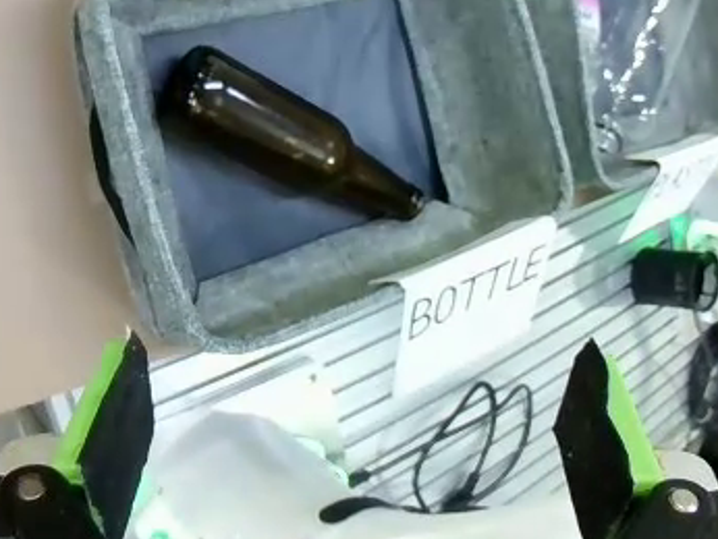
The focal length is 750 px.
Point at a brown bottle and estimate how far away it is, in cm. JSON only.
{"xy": [214, 100], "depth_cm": 42.4}
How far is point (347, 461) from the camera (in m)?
0.70
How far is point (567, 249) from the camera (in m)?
0.88
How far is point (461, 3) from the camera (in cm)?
53.9
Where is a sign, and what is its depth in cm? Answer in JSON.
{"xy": [470, 305], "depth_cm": 46.9}
